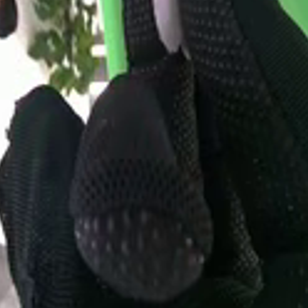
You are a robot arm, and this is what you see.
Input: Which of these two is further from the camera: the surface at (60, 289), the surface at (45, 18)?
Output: The surface at (45, 18).
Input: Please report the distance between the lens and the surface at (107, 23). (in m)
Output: ~1.3 metres.
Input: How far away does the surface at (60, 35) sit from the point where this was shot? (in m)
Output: ~2.8 metres.
